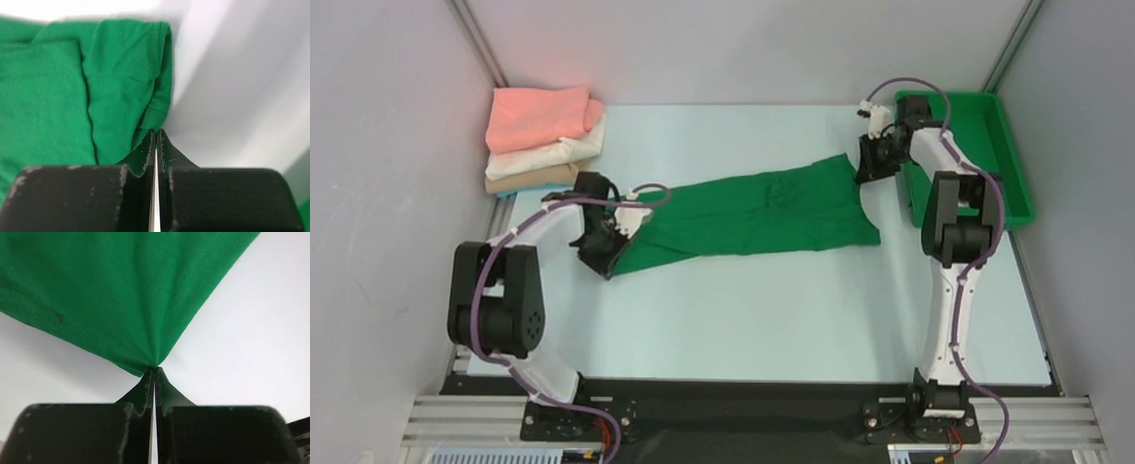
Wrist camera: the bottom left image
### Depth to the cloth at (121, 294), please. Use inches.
Around 5.0 inches.

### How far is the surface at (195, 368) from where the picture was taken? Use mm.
Around 172 millimeters.

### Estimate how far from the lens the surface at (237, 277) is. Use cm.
Around 12.4 centimeters.

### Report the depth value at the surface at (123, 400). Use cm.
Around 8.5 centimeters.

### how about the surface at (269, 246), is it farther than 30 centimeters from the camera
Nope.

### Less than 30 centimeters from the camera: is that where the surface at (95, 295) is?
Yep.

